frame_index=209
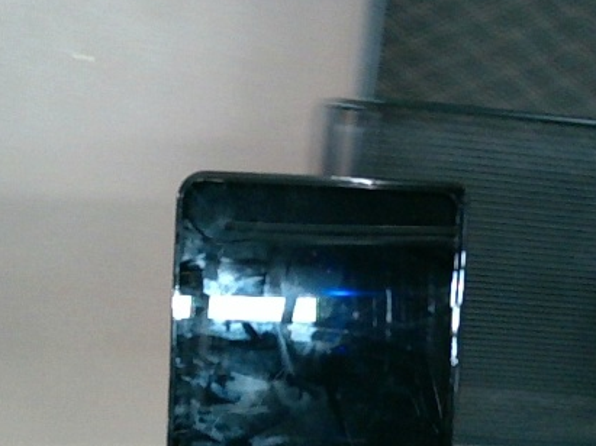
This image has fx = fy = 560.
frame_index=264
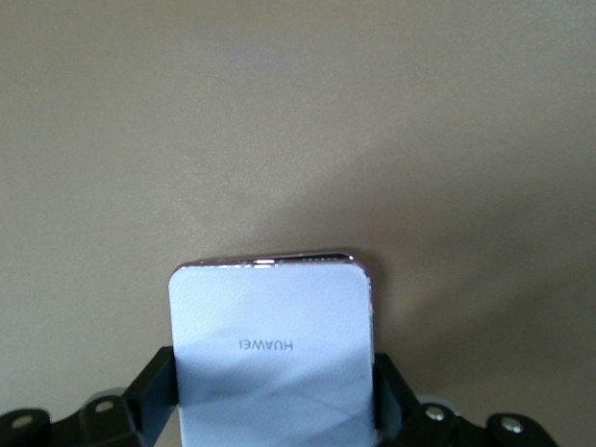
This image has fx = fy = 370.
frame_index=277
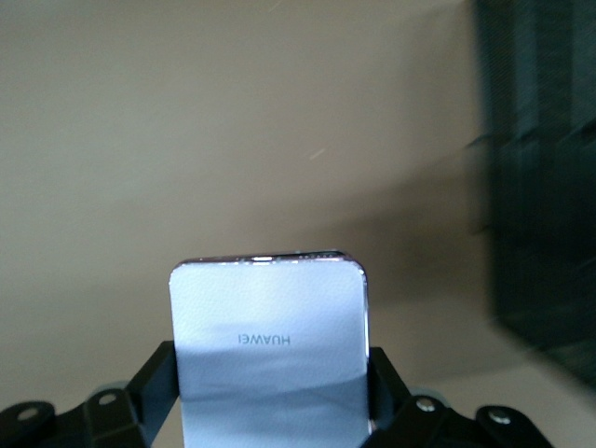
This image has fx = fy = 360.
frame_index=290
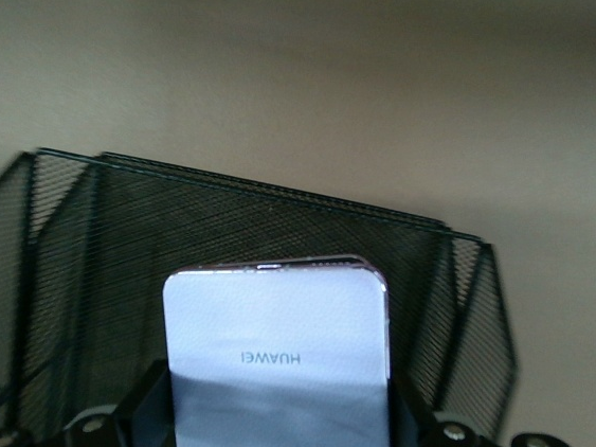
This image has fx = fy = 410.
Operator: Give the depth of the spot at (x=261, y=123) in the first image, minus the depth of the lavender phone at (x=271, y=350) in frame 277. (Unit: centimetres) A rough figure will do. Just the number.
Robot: 21
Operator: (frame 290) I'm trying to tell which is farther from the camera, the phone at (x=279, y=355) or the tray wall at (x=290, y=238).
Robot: tray wall
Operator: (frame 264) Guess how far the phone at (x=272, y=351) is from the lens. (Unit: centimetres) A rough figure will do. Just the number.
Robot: 14
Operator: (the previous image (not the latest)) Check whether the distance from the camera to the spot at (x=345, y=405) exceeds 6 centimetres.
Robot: Yep.
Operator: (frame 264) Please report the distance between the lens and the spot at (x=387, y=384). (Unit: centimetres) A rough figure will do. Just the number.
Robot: 12
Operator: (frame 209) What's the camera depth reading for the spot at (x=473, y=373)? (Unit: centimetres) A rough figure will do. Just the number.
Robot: 36
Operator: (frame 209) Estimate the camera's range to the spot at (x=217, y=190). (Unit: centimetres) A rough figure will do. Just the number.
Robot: 15
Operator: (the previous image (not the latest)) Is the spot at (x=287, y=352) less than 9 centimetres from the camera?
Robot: Nope.
